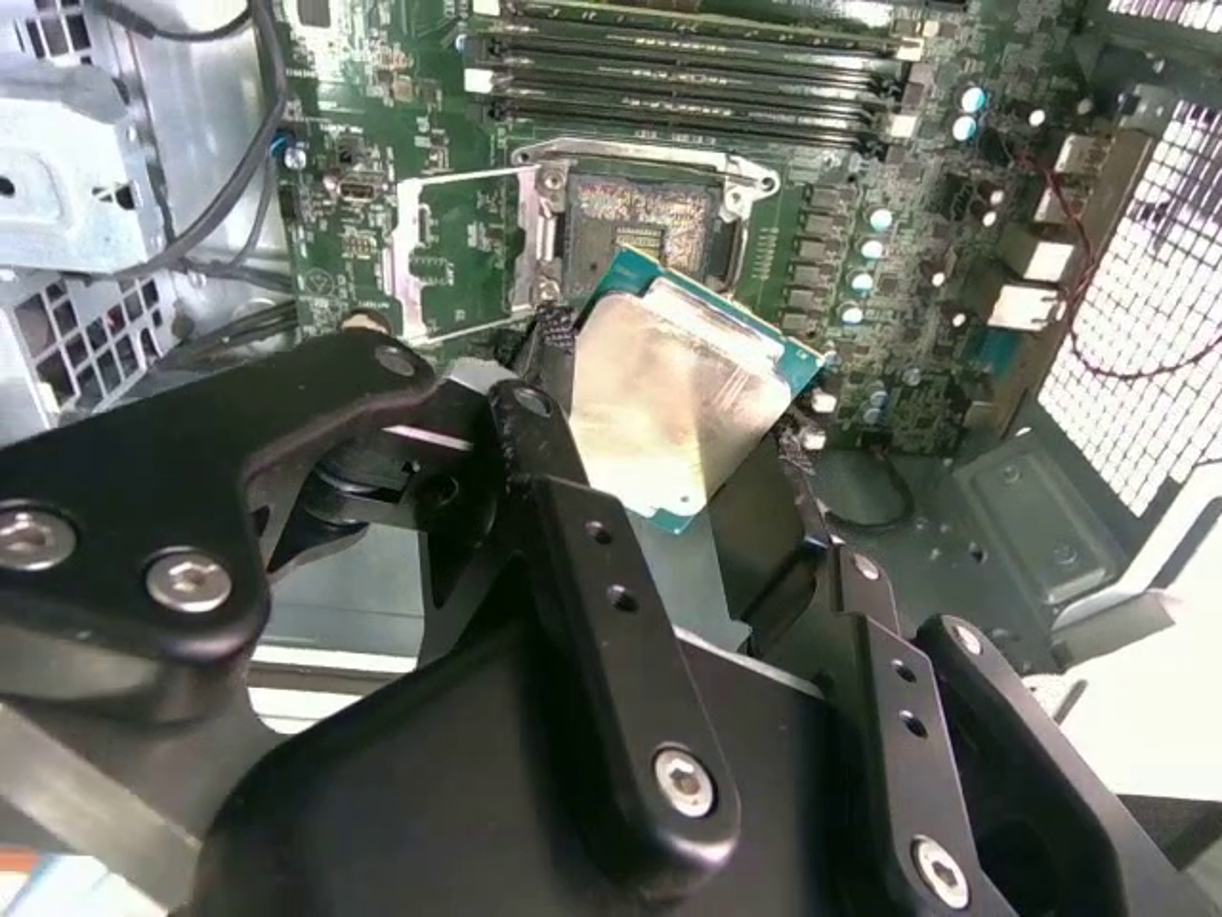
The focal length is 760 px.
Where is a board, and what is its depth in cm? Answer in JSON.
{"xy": [837, 100], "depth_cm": 26.9}
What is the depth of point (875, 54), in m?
0.26
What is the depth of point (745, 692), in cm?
8.5
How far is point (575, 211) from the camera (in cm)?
29.3
